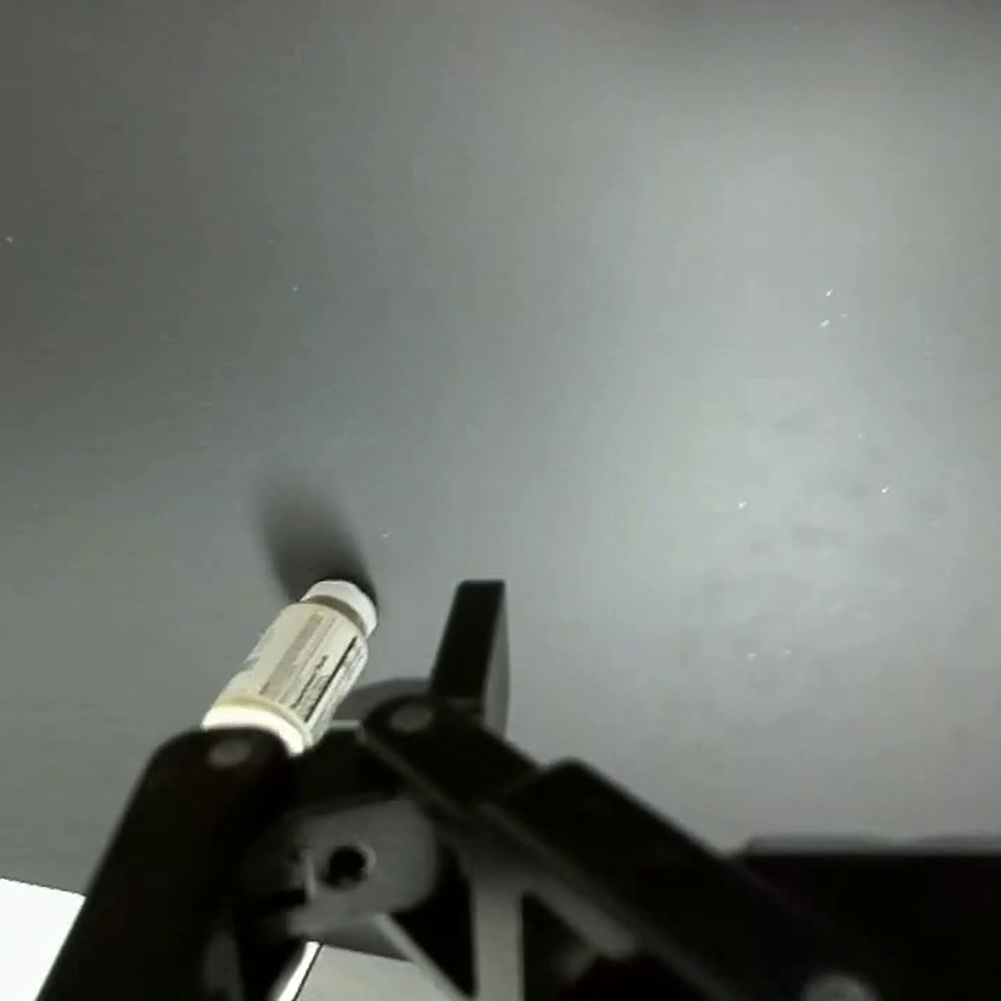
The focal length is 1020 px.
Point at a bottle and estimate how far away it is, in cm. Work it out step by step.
Position in the image: (292, 668)
Edge pixels: (257, 641), (340, 701)
Size in pixels = √((340 − 257)² + (701 − 641)²) = 102 px
Actual size ≈ 4.9 cm
Depth = focal length × actual size / size in pixels = 1020 × 4.9 / 102 = 49.0 cm
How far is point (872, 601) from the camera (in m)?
0.501
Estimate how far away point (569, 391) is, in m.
0.469
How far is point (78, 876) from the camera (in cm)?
70.4
